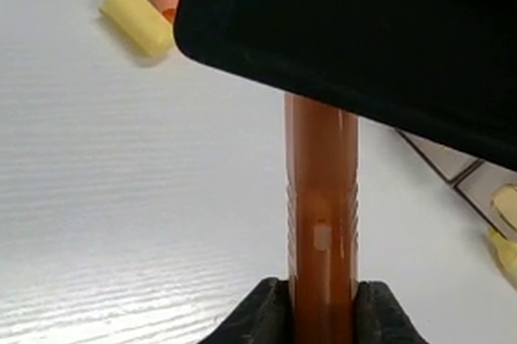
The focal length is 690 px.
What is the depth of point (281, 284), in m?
0.138
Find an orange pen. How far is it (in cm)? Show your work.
Location: (320, 129)
Edge pixels: (290, 251), (355, 251)
Size in pixels = 355 − 290 = 65 px
True size ≈ 1.2 cm
Distance from the camera = focal length × true size / size in pixels = 690 × 1.2 / 65 = 12.7 cm
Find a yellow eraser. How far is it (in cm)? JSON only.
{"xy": [127, 9], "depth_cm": 37.4}
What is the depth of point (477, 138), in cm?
10.4
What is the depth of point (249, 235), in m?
0.362
